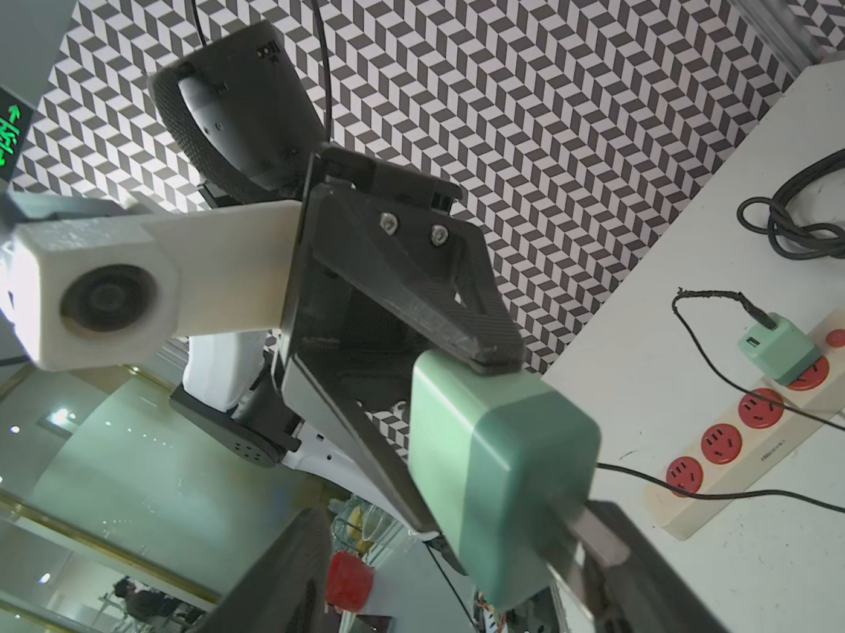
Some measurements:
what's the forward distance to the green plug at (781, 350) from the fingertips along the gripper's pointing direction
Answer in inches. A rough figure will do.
About 8 in.
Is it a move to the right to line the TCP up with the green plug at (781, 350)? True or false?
True.
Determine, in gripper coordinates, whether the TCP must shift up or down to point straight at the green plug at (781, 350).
Down.
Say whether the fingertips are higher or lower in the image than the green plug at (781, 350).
Lower.
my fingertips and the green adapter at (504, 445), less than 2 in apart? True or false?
True.
